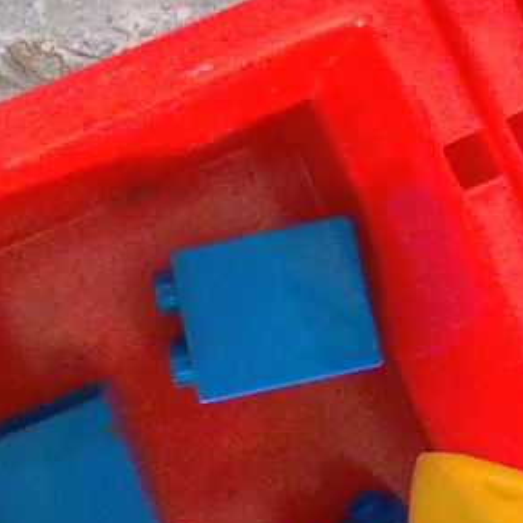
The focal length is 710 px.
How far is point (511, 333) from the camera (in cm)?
10.3
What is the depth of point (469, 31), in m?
0.10
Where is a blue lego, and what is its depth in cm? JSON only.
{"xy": [272, 303], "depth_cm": 14.6}
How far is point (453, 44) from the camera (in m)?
0.10
